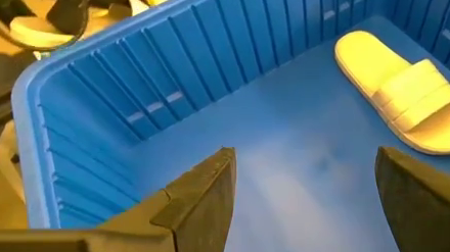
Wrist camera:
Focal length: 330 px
Left of the end effector or right of it, where's the pale slide at [407, 90]? -> right
Find the depth of the pale slide at [407, 90]. Measure in cm. Roughly is fine. Leave out the unit. -> 43
